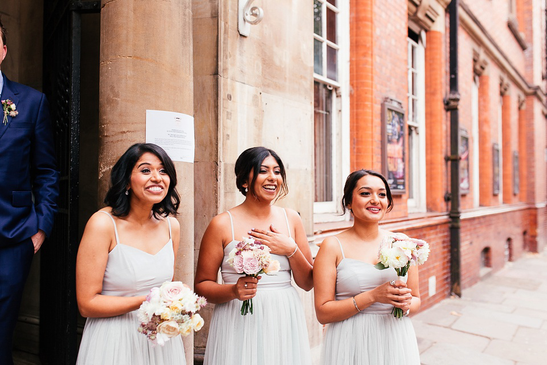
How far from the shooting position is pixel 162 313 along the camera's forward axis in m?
1.69

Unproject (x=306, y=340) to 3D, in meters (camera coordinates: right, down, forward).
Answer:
(0.20, 0.97, 2.57)

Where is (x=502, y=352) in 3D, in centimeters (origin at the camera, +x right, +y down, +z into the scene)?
(290, 216, 533)

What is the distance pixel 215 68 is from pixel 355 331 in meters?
2.23

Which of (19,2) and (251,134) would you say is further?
(19,2)

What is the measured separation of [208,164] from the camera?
11.1ft

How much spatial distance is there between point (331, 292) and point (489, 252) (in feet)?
32.7

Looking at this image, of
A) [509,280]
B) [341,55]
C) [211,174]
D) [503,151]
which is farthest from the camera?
[503,151]

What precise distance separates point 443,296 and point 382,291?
643 cm

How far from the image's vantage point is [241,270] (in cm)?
204

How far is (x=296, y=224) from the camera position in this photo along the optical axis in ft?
8.79

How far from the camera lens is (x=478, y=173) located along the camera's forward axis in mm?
11469

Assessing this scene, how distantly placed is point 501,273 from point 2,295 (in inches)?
466

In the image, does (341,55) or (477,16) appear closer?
(341,55)

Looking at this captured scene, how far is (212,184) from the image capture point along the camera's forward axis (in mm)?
3359

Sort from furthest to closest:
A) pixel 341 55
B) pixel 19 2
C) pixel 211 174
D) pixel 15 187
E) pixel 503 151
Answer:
1. pixel 503 151
2. pixel 341 55
3. pixel 19 2
4. pixel 211 174
5. pixel 15 187

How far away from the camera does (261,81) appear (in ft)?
12.4

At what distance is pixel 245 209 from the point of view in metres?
2.54

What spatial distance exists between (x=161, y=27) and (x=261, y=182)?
1292 millimetres

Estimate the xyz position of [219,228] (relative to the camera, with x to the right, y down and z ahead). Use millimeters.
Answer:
(-311, 268, 2430)

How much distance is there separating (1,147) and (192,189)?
118cm

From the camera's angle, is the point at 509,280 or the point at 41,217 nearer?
the point at 41,217

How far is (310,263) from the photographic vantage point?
2.70 meters
